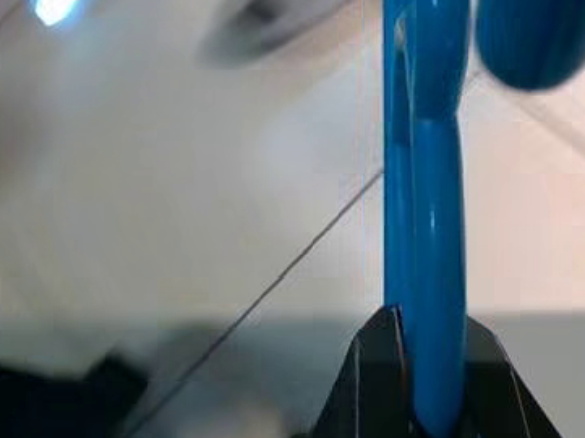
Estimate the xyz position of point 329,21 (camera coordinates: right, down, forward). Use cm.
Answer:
(5.4, -27.5, 92.5)

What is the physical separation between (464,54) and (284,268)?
772mm

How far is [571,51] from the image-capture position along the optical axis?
6.5cm

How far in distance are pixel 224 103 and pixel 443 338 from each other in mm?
883

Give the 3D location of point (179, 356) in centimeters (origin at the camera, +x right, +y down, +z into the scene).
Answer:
(-14.4, 17.7, 85.6)

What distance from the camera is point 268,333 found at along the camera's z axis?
83.0cm

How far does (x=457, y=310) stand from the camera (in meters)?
0.07

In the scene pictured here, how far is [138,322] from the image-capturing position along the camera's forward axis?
0.88 meters

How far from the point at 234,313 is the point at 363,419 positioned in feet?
2.58

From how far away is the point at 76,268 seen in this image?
3.027ft

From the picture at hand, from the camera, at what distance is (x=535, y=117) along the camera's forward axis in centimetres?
79.5

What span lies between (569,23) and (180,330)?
2.737 ft

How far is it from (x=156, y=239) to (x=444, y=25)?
85.6cm

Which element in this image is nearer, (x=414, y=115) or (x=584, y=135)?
(x=414, y=115)

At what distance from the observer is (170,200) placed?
2.993 feet

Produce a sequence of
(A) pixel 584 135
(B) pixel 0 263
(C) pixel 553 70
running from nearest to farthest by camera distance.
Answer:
(C) pixel 553 70
(A) pixel 584 135
(B) pixel 0 263

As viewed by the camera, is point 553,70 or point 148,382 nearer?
point 553,70

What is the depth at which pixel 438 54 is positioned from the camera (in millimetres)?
73

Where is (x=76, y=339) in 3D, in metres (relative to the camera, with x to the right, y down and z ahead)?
(-0.283, 0.161, 0.896)

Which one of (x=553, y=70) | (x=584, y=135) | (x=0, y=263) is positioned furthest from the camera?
(x=0, y=263)

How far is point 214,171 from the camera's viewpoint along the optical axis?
0.91 meters

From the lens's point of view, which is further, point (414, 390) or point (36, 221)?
point (36, 221)

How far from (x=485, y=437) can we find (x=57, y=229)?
3.098 feet
